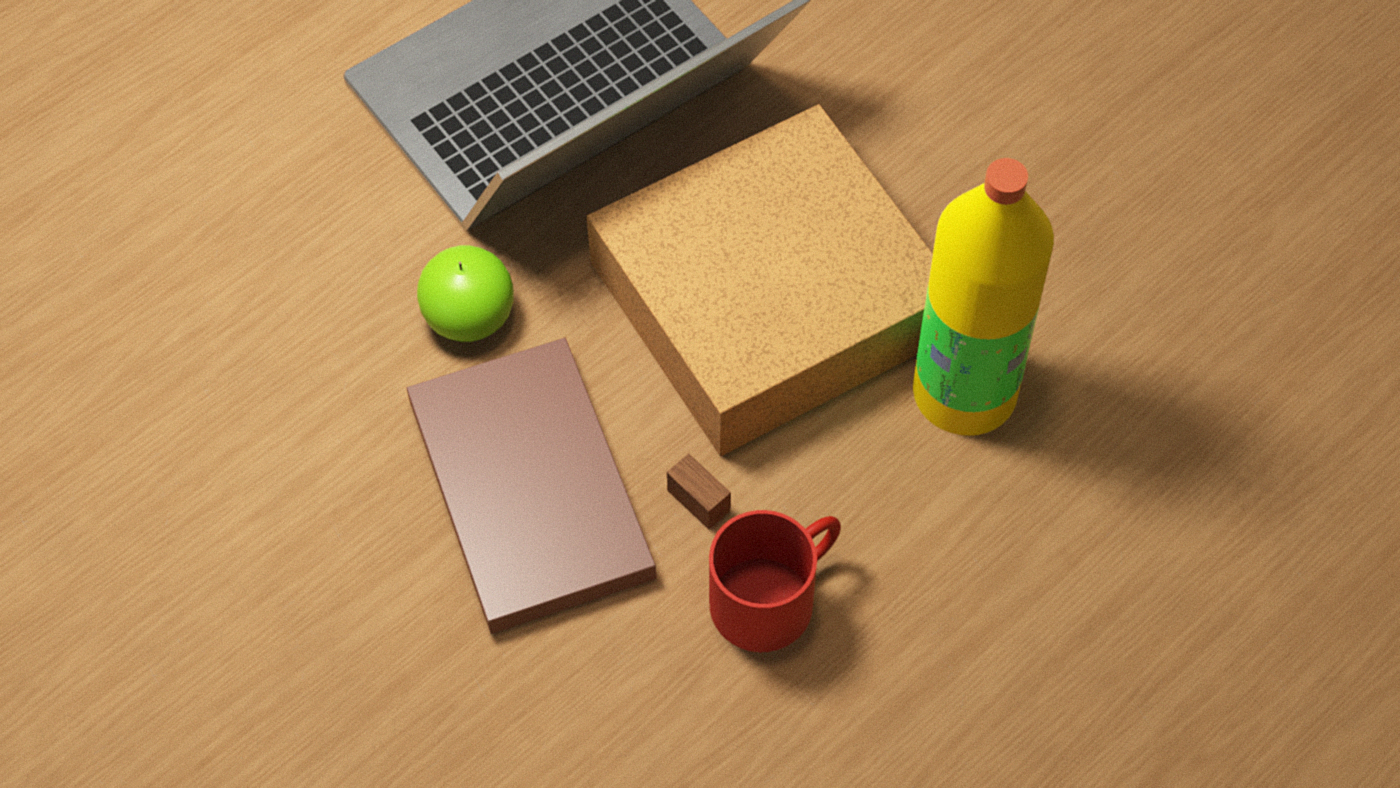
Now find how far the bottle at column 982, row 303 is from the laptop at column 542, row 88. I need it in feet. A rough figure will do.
2 feet
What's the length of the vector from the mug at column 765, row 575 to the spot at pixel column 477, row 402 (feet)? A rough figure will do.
1 foot
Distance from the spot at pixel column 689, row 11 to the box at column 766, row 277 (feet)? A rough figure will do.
1 foot
